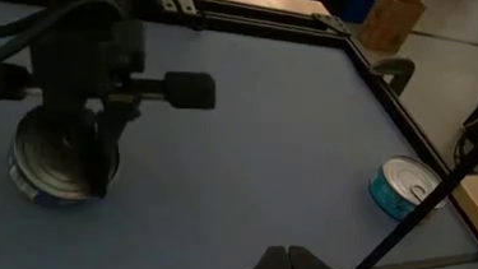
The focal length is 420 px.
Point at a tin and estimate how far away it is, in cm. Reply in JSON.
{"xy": [46, 175], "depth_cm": 33.9}
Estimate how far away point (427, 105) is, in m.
2.549
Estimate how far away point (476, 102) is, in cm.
278.1
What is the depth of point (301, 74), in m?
0.633
